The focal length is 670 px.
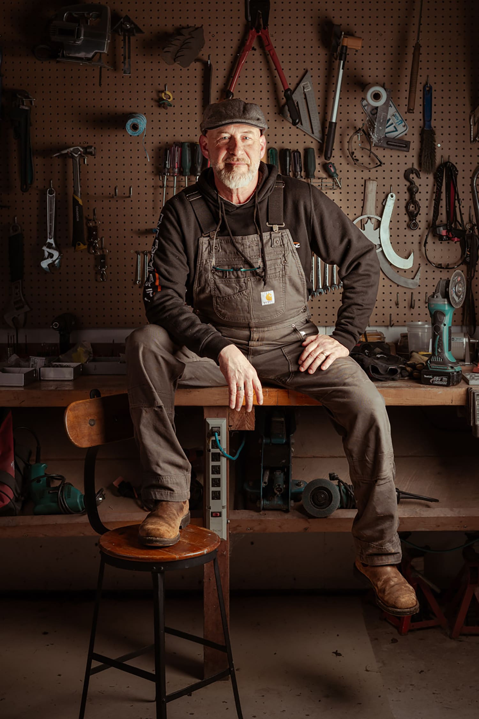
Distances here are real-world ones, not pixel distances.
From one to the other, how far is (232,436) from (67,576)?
992 millimetres

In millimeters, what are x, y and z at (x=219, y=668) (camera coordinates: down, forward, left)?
(1100, 2400, 71)

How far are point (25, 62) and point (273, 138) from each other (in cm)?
111

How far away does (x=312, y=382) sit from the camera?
2193mm

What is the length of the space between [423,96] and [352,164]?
1.37 feet

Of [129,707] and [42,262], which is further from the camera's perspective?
[42,262]

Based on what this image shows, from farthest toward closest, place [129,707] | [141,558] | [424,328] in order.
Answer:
[424,328]
[129,707]
[141,558]

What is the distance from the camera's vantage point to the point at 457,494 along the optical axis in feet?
8.50

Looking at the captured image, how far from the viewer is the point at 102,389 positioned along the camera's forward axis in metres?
2.38

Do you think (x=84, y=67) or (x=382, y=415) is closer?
(x=382, y=415)

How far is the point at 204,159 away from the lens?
2.89 meters

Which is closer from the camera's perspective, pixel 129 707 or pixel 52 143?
pixel 129 707

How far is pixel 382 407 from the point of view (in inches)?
82.0

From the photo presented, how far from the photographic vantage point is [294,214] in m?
2.34

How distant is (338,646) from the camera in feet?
8.40

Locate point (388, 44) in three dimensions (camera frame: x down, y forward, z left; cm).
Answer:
(-136, 290, -64)

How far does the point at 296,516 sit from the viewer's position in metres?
2.41

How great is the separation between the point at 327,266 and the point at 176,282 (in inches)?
36.2

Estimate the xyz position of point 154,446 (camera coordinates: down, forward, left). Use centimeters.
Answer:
(26, 201, 25)

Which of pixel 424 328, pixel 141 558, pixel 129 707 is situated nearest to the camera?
pixel 141 558

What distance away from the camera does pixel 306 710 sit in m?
2.18

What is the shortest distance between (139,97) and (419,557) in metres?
2.30

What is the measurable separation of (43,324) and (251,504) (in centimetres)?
125
